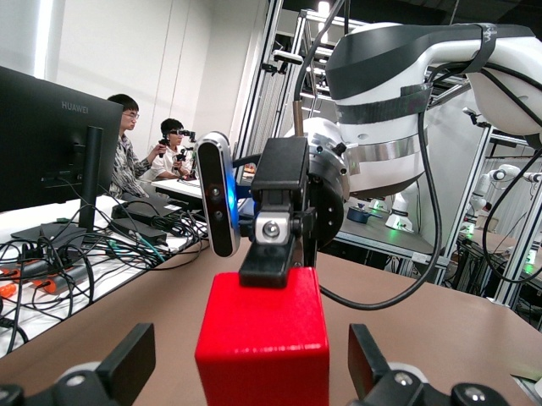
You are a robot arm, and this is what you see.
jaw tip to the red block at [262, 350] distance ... 1.3 centimeters
